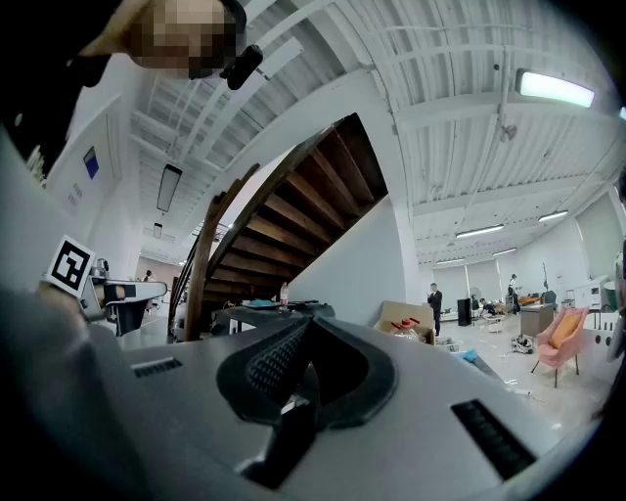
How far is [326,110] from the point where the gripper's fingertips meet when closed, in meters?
1.203

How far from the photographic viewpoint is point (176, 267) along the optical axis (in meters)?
4.612

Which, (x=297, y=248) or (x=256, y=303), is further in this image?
(x=297, y=248)

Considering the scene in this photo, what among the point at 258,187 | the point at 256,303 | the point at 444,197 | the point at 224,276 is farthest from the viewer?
the point at 444,197

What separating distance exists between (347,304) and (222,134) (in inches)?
94.29

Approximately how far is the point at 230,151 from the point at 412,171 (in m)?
2.128

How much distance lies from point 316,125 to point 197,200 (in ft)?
7.587

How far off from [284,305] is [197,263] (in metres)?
1.148

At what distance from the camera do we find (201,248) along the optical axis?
1.452 meters

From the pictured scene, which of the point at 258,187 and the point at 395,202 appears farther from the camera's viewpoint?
the point at 395,202

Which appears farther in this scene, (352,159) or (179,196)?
(179,196)

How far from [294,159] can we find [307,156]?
0.371ft

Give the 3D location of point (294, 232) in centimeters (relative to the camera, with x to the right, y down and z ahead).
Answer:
(-21.9, -16.2, 172.7)

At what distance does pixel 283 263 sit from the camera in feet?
6.578

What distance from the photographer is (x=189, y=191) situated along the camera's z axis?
1.857 meters

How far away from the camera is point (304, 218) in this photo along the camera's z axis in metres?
1.599

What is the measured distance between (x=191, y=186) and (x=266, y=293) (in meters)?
2.052

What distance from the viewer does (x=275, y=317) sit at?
0.864 meters

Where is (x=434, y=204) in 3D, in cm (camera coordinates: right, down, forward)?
(199.2, -69.1, 198.1)

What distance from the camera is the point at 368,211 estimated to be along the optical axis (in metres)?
1.889

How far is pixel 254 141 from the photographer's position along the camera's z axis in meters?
1.024

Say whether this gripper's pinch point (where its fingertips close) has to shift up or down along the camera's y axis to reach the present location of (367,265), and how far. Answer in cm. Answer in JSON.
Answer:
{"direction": "down", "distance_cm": 19.5}

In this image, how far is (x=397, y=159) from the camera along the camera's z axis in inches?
45.07

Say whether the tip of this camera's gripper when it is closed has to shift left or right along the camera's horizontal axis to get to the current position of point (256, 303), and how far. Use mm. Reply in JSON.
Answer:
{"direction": "left", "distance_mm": 458}

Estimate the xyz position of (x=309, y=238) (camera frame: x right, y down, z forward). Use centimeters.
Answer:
(-5.1, -10.2, 191.2)

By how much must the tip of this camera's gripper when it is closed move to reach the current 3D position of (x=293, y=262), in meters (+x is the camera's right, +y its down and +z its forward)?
(-0.264, 0.177, 1.914)

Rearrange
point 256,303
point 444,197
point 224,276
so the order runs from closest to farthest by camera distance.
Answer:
point 256,303, point 224,276, point 444,197
